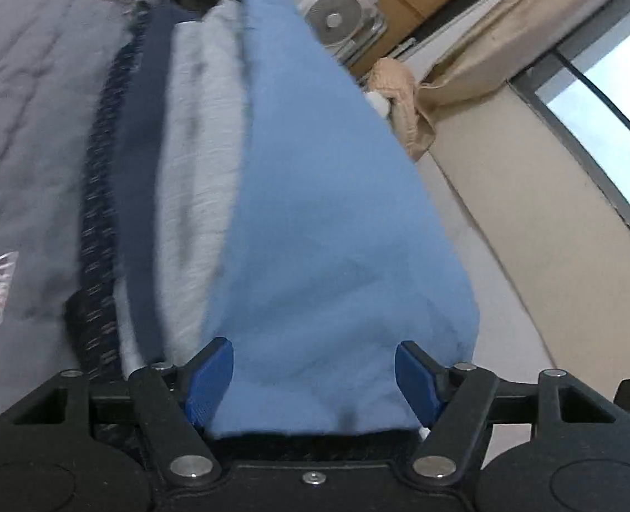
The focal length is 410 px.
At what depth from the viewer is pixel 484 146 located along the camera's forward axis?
4.767ft

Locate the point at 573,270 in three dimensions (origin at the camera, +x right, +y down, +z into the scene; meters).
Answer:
(0.808, 0.051, 1.116)

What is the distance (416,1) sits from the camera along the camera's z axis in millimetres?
1739

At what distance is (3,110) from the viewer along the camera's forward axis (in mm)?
255

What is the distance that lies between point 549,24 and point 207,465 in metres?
1.73

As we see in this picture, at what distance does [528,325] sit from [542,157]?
0.59m

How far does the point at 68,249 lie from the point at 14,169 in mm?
81

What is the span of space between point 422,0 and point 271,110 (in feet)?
6.53

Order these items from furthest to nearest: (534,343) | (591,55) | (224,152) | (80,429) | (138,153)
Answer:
(591,55) → (534,343) → (138,153) → (224,152) → (80,429)

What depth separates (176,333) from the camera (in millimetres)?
194

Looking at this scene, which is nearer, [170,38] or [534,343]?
[170,38]

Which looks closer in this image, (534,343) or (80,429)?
(80,429)

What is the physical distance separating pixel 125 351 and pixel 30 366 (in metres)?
0.07

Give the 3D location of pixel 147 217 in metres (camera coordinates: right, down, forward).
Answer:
(-0.102, -0.023, 0.238)

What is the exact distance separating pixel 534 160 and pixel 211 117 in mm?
1397

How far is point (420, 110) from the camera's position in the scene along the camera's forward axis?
1.55 metres

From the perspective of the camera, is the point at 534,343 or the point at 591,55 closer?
the point at 534,343

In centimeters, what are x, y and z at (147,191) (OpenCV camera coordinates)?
(-10.8, -4.1, 24.9)

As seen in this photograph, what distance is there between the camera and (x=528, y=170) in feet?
4.30

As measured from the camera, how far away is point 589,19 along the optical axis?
4.104 feet

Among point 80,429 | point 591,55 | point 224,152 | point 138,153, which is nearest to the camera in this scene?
point 80,429

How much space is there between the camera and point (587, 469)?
0.05 metres

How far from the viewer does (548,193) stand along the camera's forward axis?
4.066 ft
